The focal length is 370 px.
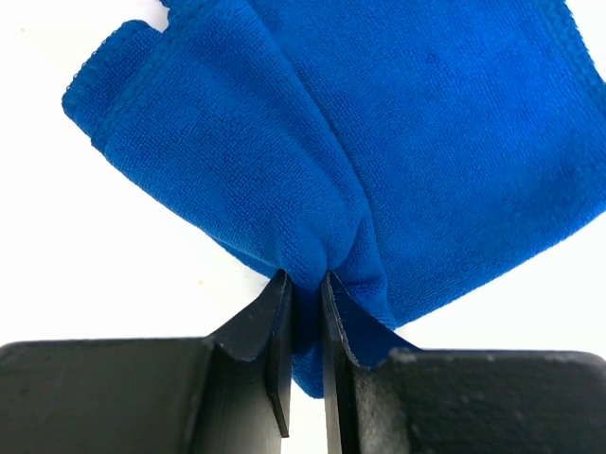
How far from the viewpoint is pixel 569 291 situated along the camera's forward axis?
6.01 inches

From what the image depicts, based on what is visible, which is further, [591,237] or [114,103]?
[591,237]

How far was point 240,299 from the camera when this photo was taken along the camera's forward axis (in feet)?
0.569

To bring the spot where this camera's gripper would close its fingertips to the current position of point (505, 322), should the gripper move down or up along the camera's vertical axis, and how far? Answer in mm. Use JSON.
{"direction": "down", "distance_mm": 21}

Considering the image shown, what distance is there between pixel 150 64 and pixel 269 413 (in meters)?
0.111

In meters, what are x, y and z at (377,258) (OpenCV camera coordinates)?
(0.026, 0.010, 0.145)

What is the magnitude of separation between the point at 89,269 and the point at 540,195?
19.9 cm

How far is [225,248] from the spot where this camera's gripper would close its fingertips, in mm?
35

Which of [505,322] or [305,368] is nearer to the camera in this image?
[305,368]

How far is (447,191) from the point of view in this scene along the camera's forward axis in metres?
0.140

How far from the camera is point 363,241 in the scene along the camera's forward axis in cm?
14.1

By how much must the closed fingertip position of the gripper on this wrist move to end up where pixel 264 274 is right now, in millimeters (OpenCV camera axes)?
(-18, 0, 11)

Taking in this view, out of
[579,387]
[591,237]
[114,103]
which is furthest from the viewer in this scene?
[591,237]

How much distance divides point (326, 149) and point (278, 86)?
0.088 ft

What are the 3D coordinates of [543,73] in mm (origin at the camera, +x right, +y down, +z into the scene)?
(80, -55, 127)

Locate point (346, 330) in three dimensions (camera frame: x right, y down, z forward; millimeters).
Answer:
(8, 22, 86)

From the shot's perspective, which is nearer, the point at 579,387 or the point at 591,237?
the point at 579,387

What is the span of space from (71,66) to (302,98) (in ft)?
0.317

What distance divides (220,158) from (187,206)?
20mm

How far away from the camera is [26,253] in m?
0.180

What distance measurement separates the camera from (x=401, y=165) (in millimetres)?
138

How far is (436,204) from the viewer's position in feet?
0.466

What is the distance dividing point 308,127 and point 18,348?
0.361 ft

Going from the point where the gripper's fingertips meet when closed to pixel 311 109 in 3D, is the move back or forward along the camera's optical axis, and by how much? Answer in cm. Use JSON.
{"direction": "back", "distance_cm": 2.0}

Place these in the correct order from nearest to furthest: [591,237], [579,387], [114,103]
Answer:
[579,387]
[114,103]
[591,237]

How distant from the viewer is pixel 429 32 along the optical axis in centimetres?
12.6

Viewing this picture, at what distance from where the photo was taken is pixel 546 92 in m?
0.128
